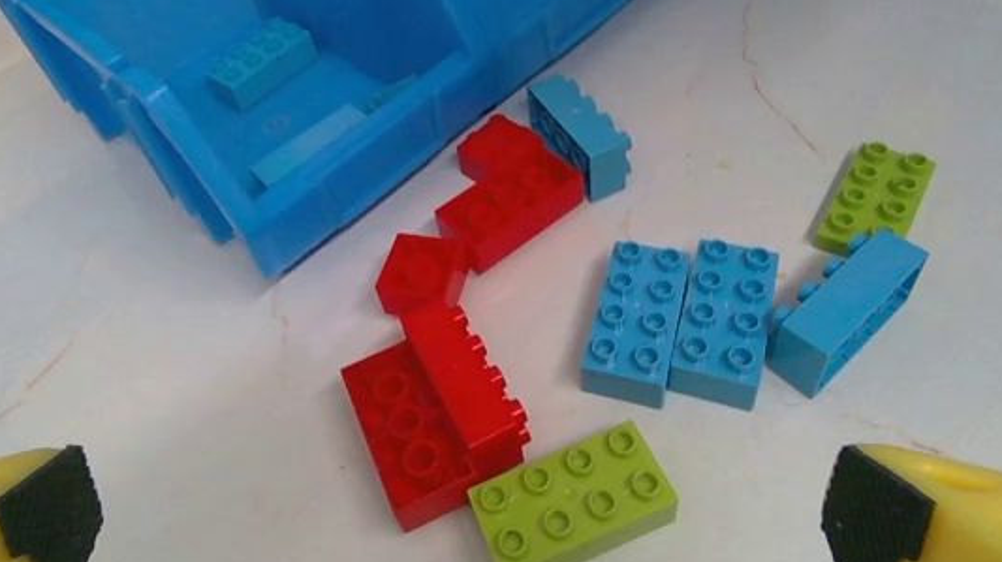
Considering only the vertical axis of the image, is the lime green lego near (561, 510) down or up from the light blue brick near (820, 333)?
Down.
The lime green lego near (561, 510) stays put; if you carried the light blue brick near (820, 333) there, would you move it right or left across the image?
Left.
